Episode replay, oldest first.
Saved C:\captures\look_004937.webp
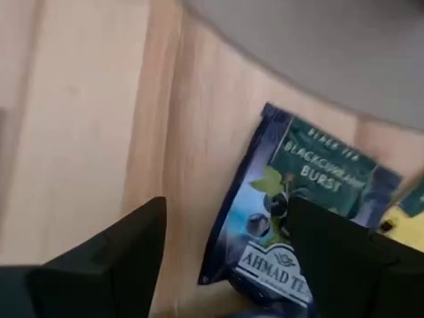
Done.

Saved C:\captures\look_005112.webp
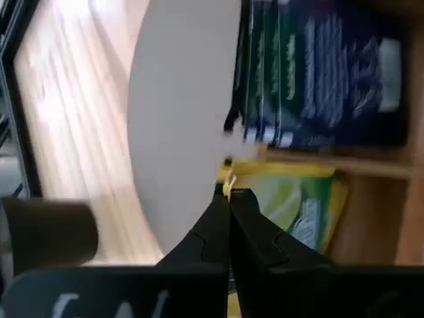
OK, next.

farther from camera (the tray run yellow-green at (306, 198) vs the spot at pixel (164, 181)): the spot at pixel (164, 181)
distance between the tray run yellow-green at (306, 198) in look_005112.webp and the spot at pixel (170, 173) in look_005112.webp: 16 cm
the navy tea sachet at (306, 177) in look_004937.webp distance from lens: 11 cm
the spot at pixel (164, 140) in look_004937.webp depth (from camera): 11 cm
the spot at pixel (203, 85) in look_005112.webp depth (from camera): 24 cm
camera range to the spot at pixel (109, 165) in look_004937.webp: 11 cm
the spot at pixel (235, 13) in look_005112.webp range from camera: 22 cm
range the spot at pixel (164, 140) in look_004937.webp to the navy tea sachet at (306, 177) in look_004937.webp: 6 cm
